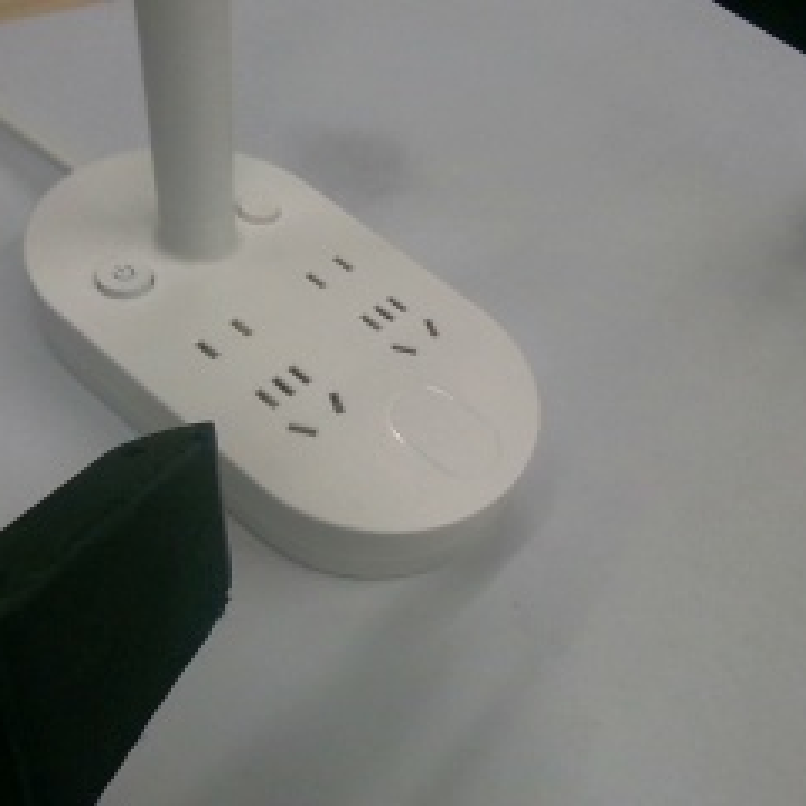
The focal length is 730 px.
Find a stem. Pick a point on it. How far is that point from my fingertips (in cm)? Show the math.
Where the fingertips would meet: pixel (556, 451), depth: about 11.4 cm
Stem: pixel (193, 115), depth: about 19.1 cm
Forward = object depth - fingertip depth = 19.1 - 11.4 = 7.7 cm
Right of the fingertips: about -8.9 cm
Down from the fingertips: about -8.3 cm
Total distance = sqrt(forward^2 + right^2 + down^2) = sqrt(7.7^2 + (-8.9)^2 + (-8.3)^2) = 14.4 cm
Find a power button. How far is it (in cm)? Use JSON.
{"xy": [122, 280], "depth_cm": 21.5}
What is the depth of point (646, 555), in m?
0.24
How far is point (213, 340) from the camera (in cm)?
21.3
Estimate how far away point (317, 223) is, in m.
0.25
